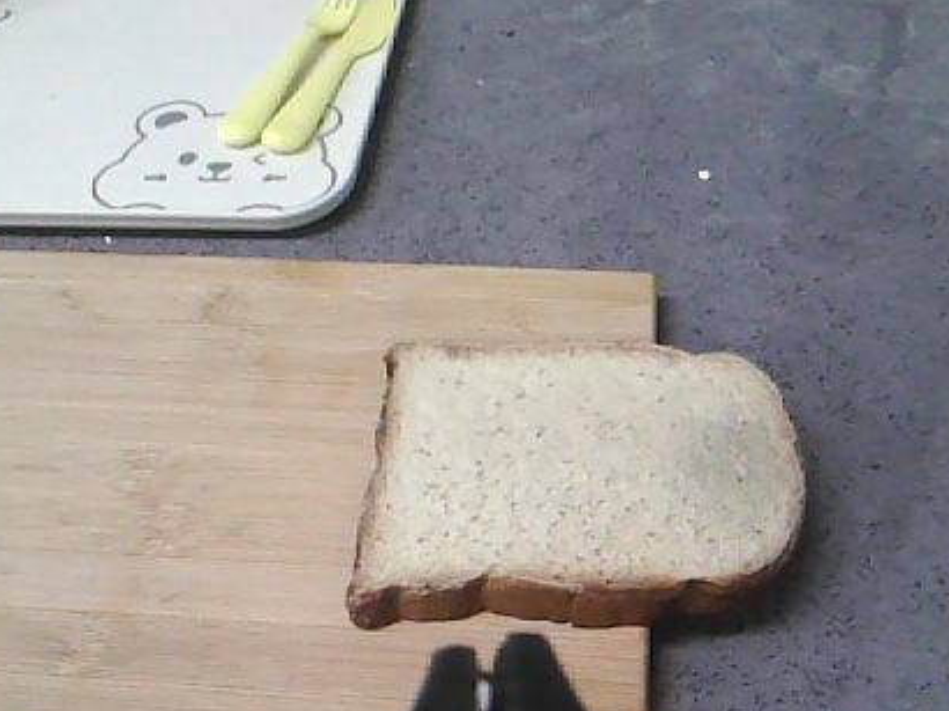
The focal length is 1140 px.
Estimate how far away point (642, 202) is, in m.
0.513
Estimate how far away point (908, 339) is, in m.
0.443
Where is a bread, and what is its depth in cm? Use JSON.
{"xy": [593, 487], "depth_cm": 35.9}
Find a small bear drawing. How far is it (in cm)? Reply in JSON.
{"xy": [177, 165], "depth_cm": 54.6}
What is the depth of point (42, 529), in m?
0.381
